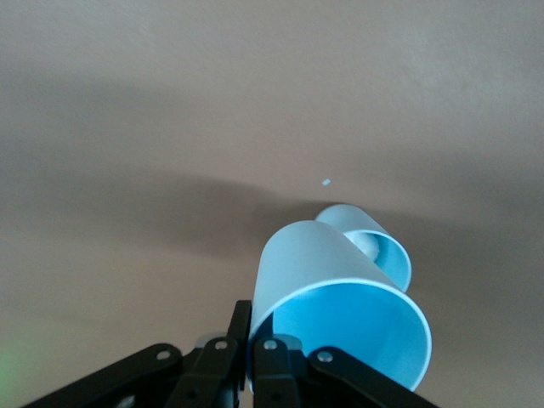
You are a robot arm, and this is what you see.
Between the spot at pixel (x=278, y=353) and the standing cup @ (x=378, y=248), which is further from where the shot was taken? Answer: Probably the standing cup @ (x=378, y=248).
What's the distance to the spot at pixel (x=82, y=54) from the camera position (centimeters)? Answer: Roughly 27.0 centimeters.
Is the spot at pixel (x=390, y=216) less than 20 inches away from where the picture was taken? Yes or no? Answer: Yes
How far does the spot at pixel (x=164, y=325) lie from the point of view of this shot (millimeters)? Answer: Maybe 367 millimeters.
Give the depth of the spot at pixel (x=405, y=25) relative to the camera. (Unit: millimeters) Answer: Its depth is about 255 millimeters.
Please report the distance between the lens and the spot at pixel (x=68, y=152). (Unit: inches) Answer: The depth is 11.8 inches.
